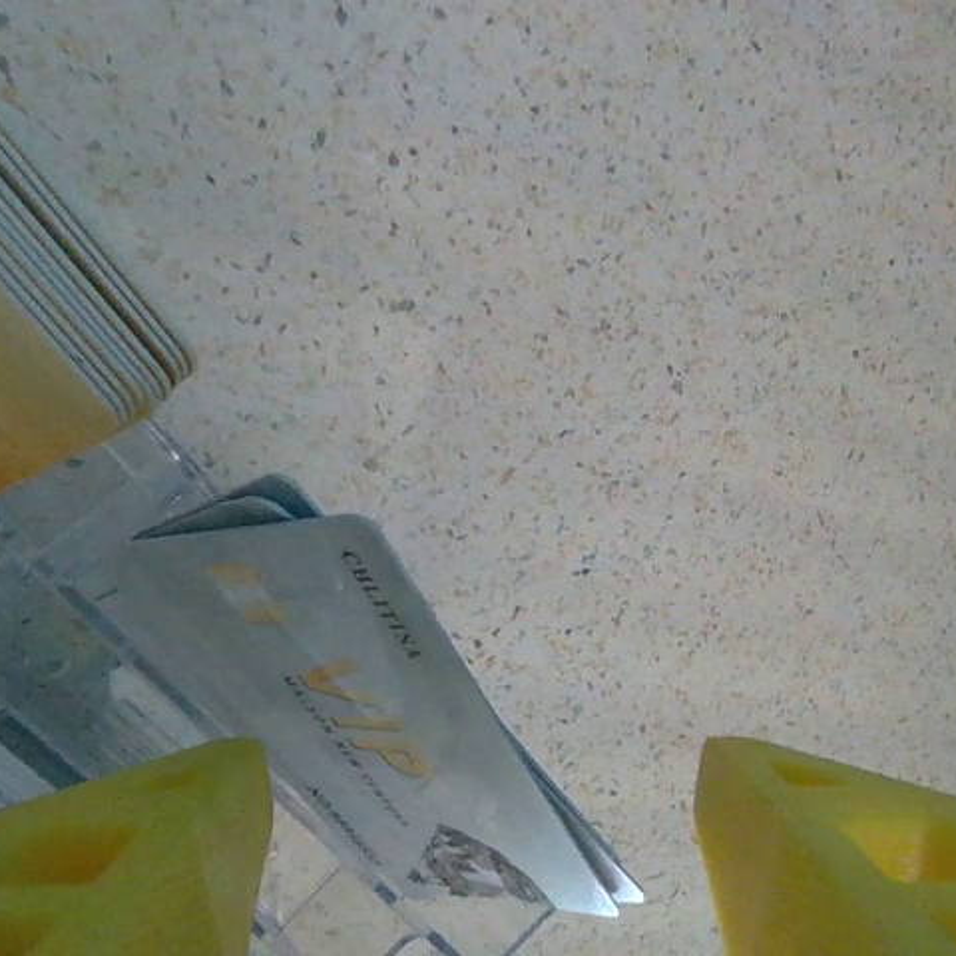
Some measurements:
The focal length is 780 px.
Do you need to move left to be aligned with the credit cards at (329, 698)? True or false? True.
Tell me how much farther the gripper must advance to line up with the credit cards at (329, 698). 2 centimetres.
